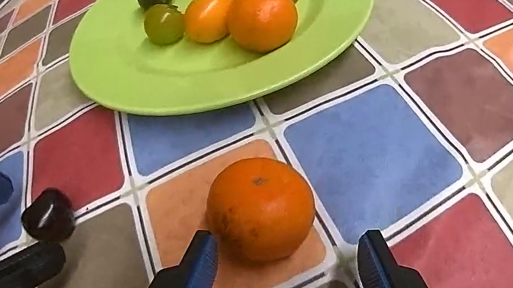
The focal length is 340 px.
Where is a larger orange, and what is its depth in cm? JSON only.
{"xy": [259, 207], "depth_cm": 11.5}
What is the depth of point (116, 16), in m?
0.233
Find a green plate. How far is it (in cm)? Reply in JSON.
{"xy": [132, 74], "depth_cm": 19.0}
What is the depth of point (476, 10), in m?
0.220
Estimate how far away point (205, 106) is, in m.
0.158
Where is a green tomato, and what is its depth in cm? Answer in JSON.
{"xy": [164, 22], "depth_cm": 19.7}
